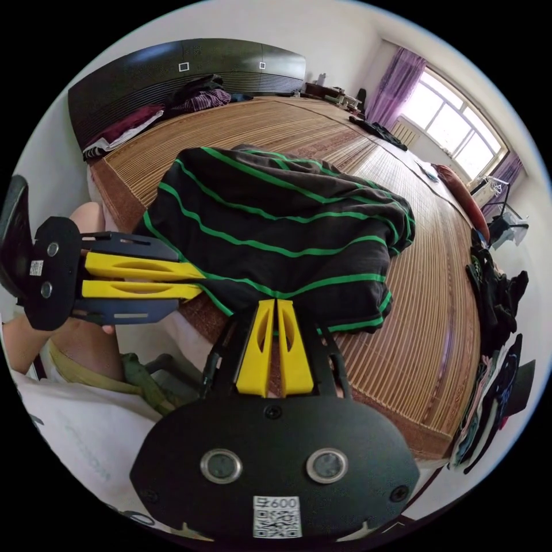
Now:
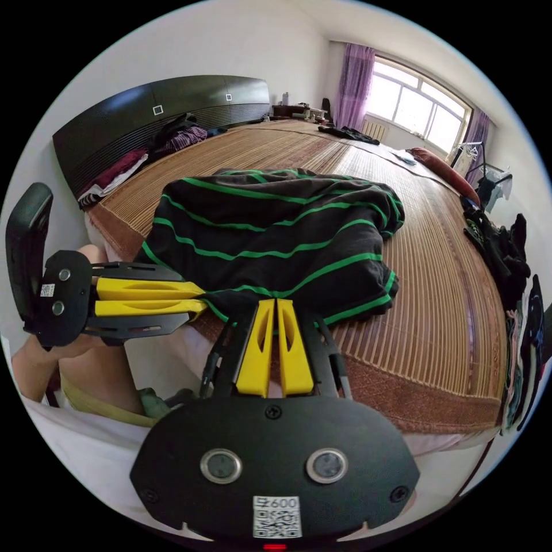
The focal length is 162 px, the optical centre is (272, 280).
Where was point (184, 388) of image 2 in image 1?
[165, 353]
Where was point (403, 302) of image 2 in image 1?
[389, 327]
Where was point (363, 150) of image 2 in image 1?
[389, 153]
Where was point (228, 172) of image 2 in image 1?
[250, 149]
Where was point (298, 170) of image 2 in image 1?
[322, 163]
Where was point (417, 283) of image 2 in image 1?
[409, 308]
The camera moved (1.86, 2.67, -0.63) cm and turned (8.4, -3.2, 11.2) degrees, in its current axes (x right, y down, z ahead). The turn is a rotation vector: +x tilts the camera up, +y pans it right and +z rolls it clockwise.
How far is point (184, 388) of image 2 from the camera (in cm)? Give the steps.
In image 1: (165, 353)
Lens distortion: too large to triangulate
Depth ≈ 59.7 cm
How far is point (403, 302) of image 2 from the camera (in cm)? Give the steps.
In image 1: (389, 327)
Lens distortion: too large to triangulate
Depth ≈ 20.3 cm
